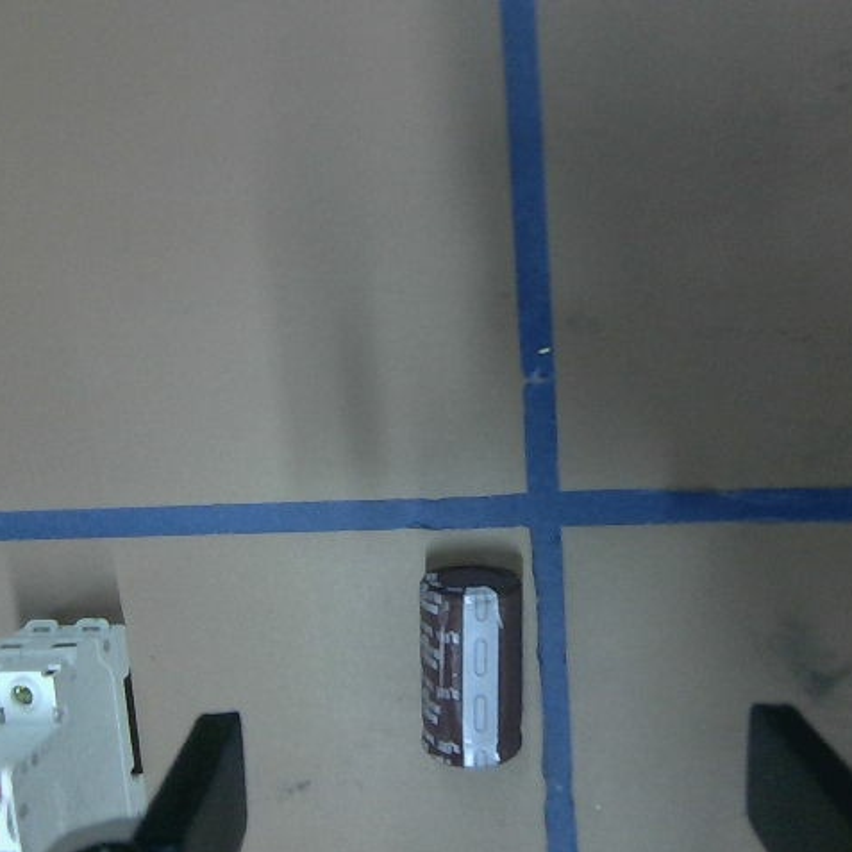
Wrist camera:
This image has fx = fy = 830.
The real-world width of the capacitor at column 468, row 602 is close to 1.2 inches.
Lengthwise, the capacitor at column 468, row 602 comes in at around 2.3 inches.
